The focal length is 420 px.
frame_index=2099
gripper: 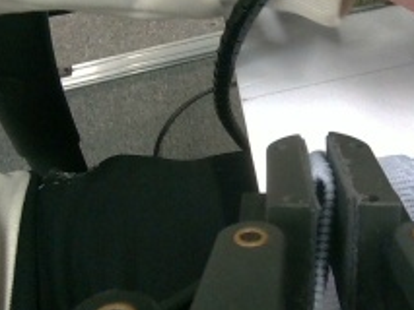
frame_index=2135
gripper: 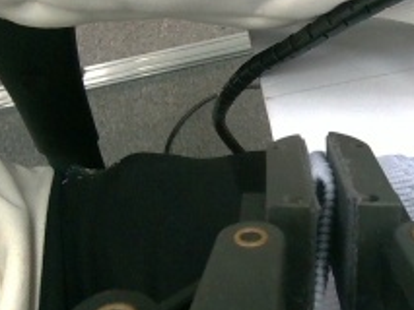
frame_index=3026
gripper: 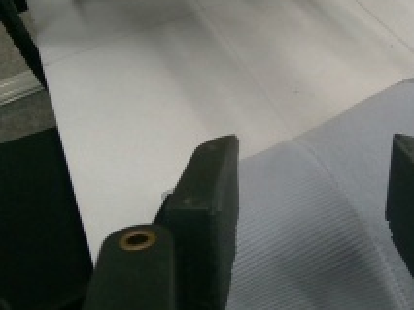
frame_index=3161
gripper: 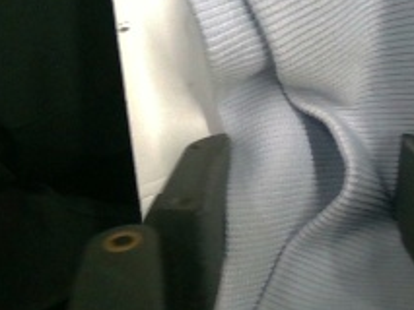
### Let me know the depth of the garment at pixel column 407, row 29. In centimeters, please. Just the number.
9.7

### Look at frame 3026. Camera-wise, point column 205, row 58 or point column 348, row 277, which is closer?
point column 348, row 277

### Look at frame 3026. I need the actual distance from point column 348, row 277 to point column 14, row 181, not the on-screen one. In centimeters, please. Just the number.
27.4

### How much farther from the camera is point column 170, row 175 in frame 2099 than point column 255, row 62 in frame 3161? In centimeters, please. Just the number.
20.2

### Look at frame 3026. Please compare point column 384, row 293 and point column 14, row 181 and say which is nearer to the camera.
point column 384, row 293

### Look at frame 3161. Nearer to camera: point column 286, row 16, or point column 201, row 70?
point column 286, row 16

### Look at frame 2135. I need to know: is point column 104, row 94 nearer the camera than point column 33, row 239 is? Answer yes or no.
No.

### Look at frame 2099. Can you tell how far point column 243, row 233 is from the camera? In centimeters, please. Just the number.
7.2

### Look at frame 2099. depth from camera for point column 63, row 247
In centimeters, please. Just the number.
27.7

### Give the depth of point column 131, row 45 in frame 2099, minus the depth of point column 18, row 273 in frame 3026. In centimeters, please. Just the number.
105.6

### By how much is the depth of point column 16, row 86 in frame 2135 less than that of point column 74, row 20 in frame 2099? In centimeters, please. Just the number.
108.9

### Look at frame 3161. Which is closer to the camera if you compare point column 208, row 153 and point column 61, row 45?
point column 208, row 153

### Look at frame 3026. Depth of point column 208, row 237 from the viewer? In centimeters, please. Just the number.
7.5

